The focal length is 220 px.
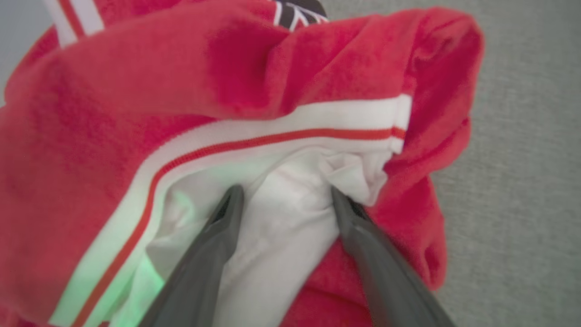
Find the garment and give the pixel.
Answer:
(114, 104)

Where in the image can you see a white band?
(273, 132)

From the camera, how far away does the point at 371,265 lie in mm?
65

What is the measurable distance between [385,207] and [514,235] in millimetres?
79

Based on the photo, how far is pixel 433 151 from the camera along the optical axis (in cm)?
8.1

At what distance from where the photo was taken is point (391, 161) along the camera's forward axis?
8.5cm

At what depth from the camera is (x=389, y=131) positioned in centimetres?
7.9

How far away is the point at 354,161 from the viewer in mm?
87

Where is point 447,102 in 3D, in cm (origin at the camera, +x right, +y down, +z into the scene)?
(5.5, -1.9, 7.6)

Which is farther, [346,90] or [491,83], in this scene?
[491,83]

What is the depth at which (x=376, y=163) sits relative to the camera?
0.084 m

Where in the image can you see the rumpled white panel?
[281, 236]

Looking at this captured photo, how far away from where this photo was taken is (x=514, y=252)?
10.1cm

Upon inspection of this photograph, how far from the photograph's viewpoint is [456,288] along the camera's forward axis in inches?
3.90

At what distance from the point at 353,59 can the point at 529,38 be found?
17.1cm

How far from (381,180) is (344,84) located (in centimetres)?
3.8

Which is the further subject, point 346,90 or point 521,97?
point 521,97

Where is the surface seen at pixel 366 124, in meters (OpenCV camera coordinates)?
(0.028, -0.012, 0.081)
